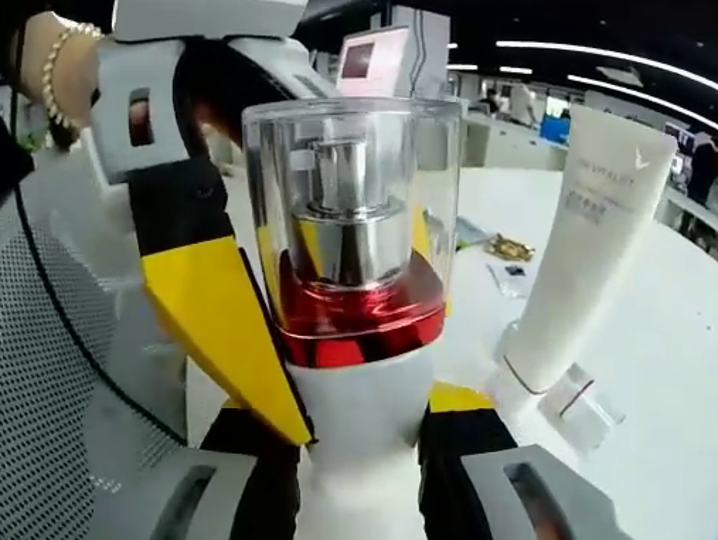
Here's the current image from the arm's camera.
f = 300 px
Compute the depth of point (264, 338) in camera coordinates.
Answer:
6.4 cm.
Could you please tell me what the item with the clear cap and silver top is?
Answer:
A pump bottle
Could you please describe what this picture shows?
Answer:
A gripper with yellow and black fingers holds a white bottle with a red collar and a clear cap above a white table, with a white tube standing nearby and an office-like room behind.
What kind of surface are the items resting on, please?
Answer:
A white tabletop
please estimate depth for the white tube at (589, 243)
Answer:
10.8 cm.
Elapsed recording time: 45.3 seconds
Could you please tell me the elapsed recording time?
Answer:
45.3 seconds
